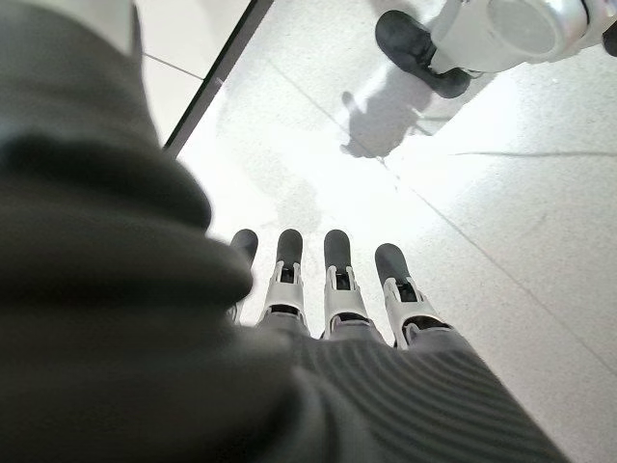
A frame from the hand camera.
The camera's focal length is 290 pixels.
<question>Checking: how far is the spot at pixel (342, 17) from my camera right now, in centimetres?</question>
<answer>48.8cm</answer>
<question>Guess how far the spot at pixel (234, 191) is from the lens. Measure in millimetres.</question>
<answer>632mm</answer>
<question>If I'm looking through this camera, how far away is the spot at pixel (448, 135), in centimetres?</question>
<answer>49.4cm</answer>
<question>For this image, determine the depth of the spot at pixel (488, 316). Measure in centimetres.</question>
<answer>55.0cm</answer>
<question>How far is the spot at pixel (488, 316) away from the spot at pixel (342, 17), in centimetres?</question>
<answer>60.8cm</answer>
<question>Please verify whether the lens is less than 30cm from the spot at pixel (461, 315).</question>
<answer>No</answer>
